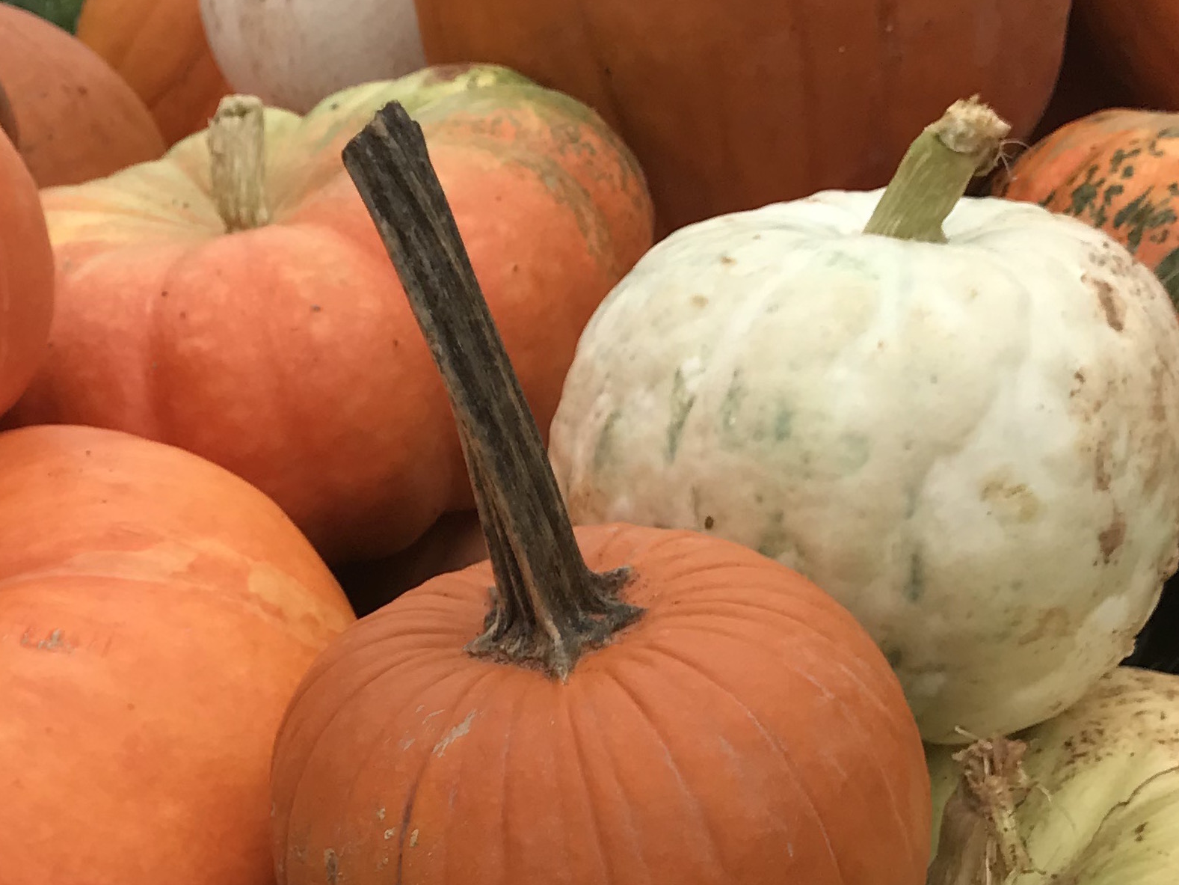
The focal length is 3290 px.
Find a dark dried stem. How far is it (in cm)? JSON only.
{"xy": [487, 419], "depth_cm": 82.8}
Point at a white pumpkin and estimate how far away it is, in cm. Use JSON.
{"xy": [906, 424], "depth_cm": 90.6}
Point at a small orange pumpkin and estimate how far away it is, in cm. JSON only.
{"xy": [600, 740], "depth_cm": 82.4}
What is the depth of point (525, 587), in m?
0.84
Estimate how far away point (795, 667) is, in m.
0.83
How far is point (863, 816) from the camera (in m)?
0.83
